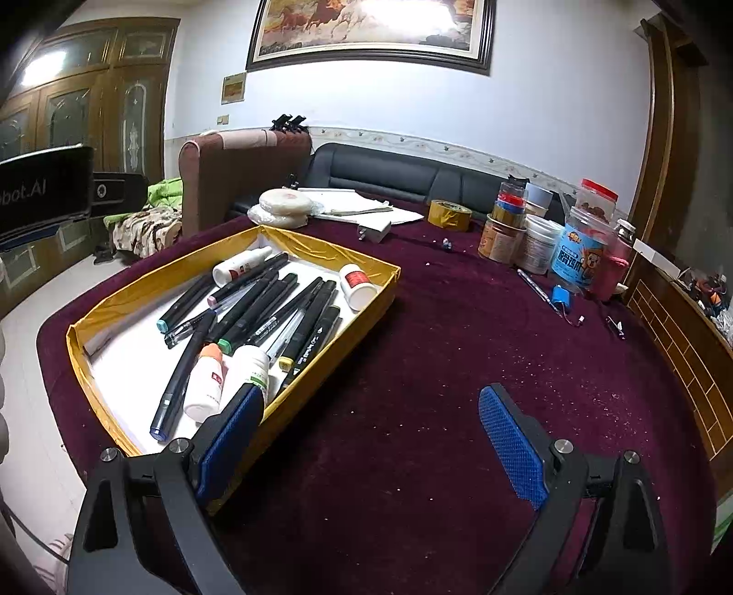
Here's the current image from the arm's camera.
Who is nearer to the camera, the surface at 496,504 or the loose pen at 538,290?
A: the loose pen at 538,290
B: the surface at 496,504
B
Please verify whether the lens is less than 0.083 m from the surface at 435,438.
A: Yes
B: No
B
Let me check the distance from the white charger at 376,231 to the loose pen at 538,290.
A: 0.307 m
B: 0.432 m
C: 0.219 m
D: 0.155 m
A
